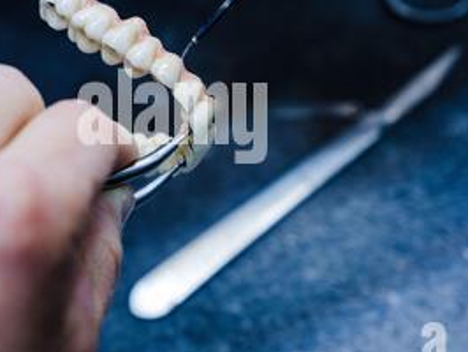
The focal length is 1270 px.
- closest to cam between point (x=27, y=335) and the dental laboratory tool at (x=277, y=199)? Reply in plain English.
- Point (x=27, y=335) is closest.
- Is point (x=44, y=280) or is the dental bridge at (x=138, y=64) the farther one from the camera? Reply in plain English.
- That would be the dental bridge at (x=138, y=64).
- the camera and point (x=447, y=338) less than 300 millimetres apart? Answer yes or no.
- no
